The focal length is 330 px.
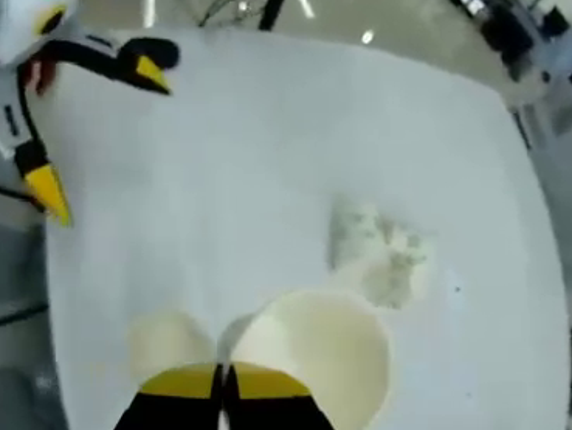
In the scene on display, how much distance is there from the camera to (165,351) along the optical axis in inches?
9.30

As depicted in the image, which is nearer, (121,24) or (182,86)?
(182,86)

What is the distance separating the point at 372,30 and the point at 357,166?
218.8cm

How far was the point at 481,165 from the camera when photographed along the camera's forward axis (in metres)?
0.668

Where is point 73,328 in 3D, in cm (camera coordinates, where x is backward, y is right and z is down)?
(-28.2, -22.1, 12.4)

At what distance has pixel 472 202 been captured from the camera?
602mm

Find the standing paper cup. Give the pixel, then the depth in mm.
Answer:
[168,343], 240 mm

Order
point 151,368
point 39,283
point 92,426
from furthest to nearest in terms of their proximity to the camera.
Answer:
point 39,283, point 92,426, point 151,368

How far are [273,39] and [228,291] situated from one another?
442mm

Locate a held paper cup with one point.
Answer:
(321, 356)

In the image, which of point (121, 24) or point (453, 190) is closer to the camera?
point (453, 190)

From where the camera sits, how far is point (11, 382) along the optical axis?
0.219 metres

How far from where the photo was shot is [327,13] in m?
2.020

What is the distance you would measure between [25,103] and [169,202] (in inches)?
8.45

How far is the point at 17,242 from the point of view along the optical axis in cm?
27.3

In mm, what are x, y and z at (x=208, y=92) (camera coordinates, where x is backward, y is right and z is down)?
(-444, -107, -179)

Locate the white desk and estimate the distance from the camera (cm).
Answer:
(222,182), 40.5 cm

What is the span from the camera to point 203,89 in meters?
0.443

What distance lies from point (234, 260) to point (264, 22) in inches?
22.78

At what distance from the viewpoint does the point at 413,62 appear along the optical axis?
0.695m
